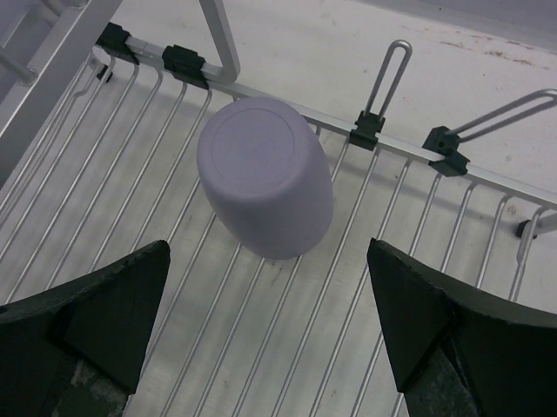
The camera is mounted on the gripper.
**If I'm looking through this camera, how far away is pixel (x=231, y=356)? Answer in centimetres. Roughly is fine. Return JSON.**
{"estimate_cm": 27}

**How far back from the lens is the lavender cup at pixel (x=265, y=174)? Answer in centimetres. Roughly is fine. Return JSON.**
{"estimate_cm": 14}

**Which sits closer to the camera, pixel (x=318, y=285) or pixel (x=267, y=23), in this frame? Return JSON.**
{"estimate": "pixel (x=318, y=285)"}

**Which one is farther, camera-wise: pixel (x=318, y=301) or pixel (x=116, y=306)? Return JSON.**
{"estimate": "pixel (x=318, y=301)"}

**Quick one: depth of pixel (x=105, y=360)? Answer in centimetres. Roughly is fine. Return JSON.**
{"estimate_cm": 10}

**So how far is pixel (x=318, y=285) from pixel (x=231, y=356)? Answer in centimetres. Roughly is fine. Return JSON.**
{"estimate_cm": 9}

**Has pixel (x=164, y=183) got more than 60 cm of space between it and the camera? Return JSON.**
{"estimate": false}

